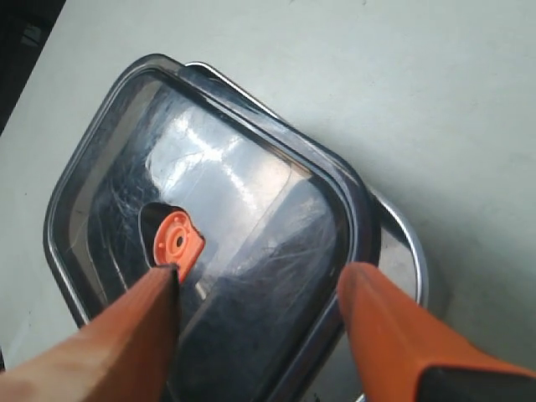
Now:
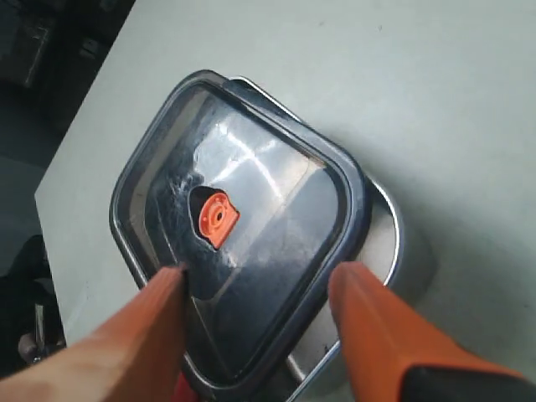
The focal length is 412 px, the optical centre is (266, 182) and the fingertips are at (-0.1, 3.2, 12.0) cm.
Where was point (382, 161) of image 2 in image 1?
[375, 166]
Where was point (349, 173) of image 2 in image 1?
[345, 185]
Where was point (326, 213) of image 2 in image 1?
[319, 235]
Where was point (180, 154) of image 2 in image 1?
[128, 161]
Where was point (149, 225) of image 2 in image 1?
[93, 251]
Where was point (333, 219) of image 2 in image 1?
[330, 243]
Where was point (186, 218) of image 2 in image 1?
[137, 243]
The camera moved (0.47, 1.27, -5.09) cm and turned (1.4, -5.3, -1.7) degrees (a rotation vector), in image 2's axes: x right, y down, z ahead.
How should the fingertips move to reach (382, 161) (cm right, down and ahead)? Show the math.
Same point in image 1: (375, 166)
Lens distortion: small
With the camera's turn undone = (375, 166) rotated by (-1.4, 5.3, 1.7) degrees = (417, 180)
Disparity in x = 417 − 382 = 35 px
Pixels from centre = 417 − 266 = 151 px
Depth = (focal length × move right − pixels from centre × move ahead) ÷ disparity = (412 × 0.47 − 151 × (-5.09)) ÷ 35 = (193.64 − (-768.59)) ÷ 35 = 962.23 ÷ 35 = 27.5 cm
Right of the camera = (x − centre x) × depth ÷ focal length = (382 − 266) × 27.5 ÷ 412 = 7.7 cm
Down from the camera = (y − centre y) × depth ÷ focal length = (161 − 182) × 27.5 ÷ 412 = -1.4 cm
From the fingertips = (right, down, depth) − fingertips = (7.7, -1.4, 27.5) − (-0.1, 3.2, 12.0) = (7.8, -4.6, 15.5) cm
Would the fingertips close on that exact spot? no
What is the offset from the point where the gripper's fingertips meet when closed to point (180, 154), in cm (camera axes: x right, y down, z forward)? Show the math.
Same point in image 1: (128, 161)
Lens distortion: small
With the camera's turn undone = (128, 161) rotated by (-1.4, 5.3, 1.7) degrees = (170, 168)
Disparity in y = 168 − 154 = 14 px
Pixels from centre = 168 − 182 = -14 px
Depth = (focal length × move down − pixels from centre × move ahead) ÷ disparity = (412 × 1.27 − (-14) × (-5.09)) ÷ 14 = (523.24 − 71.26) ÷ 14 = 451.98 ÷ 14 = 32.3 cm
Right of the camera = (x − centre x) × depth ÷ focal length = (180 − 266) × 32.3 ÷ 412 = -6.7 cm
Down from the camera = (y − centre y) × depth ÷ focal length = (154 − 182) × 32.3 ÷ 412 = -2.2 cm
From the fingertips = (right, down, depth) − fingertips = (-6.7, -2.2, 32.3) − (-0.1, 3.2, 12.0) = (-6.6, -5.4, 20.3) cm
Would the fingertips close on that exact spot? no
